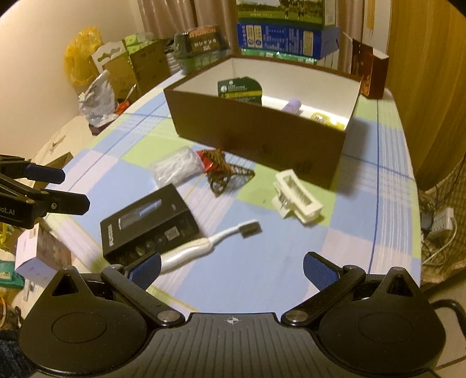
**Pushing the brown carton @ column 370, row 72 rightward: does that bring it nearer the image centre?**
No

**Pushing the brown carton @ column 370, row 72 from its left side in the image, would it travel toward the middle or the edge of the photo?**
The edge

